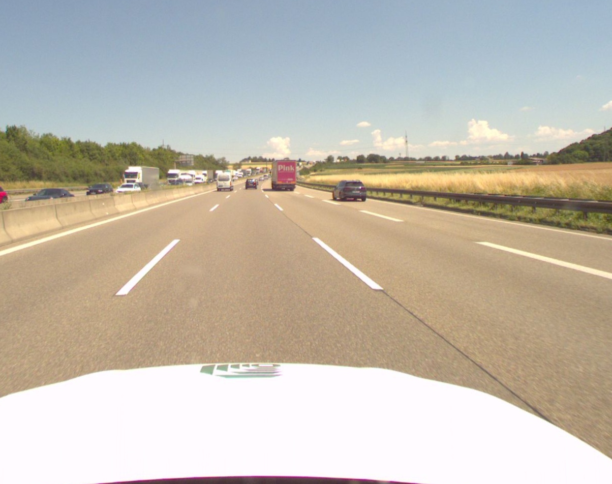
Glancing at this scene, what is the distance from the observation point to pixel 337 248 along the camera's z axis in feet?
36.1

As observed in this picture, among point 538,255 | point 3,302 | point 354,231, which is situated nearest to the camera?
point 3,302

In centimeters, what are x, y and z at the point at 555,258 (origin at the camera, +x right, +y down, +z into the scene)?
(449, 23, 1000)

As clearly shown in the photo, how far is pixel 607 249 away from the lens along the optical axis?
1132 centimetres

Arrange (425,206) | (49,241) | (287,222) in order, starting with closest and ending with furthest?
(49,241), (287,222), (425,206)

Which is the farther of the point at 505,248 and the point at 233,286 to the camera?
the point at 505,248

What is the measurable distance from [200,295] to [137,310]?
3.29 feet

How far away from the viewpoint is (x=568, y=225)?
16238mm

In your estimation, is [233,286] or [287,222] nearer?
[233,286]

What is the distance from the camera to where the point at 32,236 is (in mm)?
12714

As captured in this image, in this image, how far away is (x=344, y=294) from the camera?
6.79 meters

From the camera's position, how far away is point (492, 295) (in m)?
6.87

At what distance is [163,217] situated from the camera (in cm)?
1960

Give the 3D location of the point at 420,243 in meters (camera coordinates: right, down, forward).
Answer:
(2.51, -0.01, 11.91)

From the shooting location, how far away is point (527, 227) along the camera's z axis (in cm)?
1615

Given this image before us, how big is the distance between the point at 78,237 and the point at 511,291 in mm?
10564

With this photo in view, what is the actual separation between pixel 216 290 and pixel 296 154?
184ft

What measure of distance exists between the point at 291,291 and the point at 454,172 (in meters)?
35.3

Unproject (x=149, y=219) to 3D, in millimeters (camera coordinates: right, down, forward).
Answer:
(-6161, -852, 18593)

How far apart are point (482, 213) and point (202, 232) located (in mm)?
12501

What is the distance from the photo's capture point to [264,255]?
9858 mm

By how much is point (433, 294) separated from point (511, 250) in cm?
490

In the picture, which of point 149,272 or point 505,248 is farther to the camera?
point 505,248
